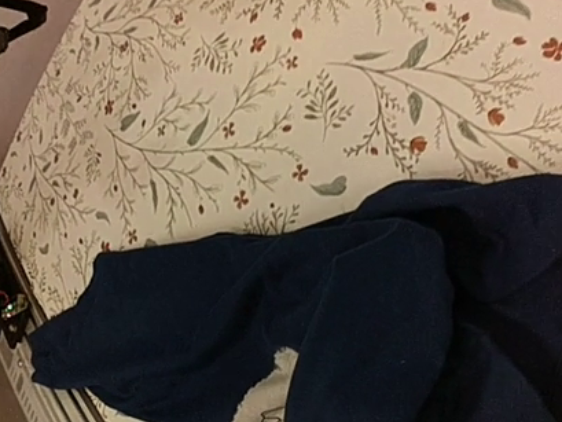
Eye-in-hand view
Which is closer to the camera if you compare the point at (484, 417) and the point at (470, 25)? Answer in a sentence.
The point at (484, 417) sits closer.
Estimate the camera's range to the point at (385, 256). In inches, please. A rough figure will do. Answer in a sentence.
The depth is 9 inches.
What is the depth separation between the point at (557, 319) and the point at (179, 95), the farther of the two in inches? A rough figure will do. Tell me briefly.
Just about 8 inches.
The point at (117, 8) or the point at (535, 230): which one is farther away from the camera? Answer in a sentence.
The point at (117, 8) is farther.
